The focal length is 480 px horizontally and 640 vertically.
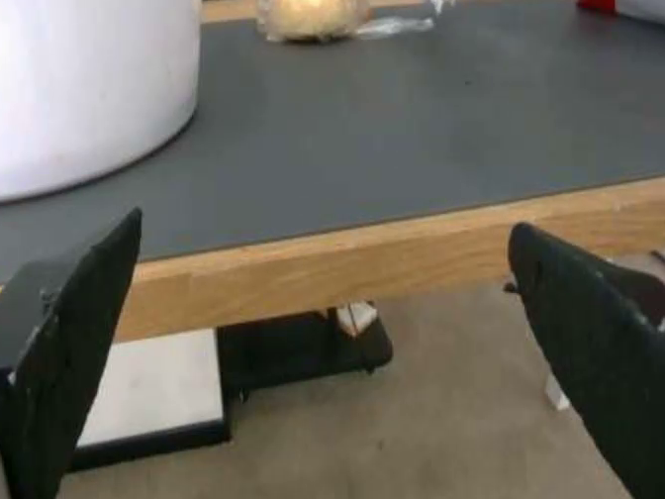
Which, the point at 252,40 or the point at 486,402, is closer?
the point at 252,40

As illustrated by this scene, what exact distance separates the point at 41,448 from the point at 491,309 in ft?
4.944

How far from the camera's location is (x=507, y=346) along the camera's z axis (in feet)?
4.523

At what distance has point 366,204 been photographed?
0.237 meters

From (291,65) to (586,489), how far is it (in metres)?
1.017

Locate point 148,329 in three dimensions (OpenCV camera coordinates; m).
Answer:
(-0.083, 0.027, 0.210)

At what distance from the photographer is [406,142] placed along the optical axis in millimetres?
285

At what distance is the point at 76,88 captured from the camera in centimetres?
21.8

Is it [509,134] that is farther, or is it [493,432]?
[493,432]

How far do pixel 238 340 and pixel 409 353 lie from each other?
1.519 feet

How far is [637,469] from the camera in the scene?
9.4 centimetres

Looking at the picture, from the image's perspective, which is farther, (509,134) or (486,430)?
(486,430)

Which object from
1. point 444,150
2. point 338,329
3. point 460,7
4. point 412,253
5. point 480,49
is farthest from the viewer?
point 338,329

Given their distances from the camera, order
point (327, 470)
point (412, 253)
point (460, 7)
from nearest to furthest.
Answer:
point (412, 253)
point (460, 7)
point (327, 470)

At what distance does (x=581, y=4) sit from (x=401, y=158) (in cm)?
38.3

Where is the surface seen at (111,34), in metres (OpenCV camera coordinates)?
(-0.106, -0.078, 0.219)

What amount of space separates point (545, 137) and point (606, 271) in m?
0.206

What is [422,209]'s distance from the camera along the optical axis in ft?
0.770

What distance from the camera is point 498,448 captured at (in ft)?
3.733

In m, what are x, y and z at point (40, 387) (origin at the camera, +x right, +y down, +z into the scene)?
(-0.052, 0.018, 0.081)

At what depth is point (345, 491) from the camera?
1045mm

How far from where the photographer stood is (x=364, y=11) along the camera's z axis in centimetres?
45.5

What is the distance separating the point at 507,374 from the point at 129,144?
1221 mm
